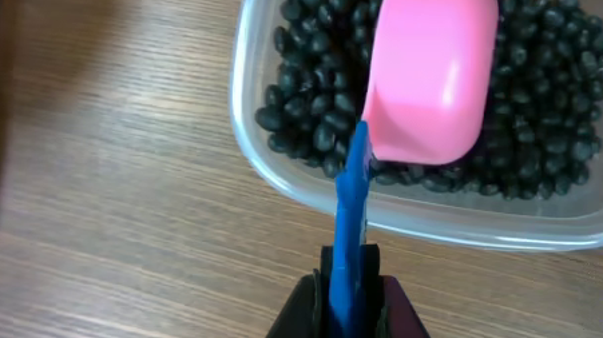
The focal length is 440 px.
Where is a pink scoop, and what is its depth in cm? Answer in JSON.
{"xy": [437, 24], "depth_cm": 13.2}
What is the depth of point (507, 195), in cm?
17.8
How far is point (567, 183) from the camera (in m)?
0.18
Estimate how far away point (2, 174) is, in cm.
25.0
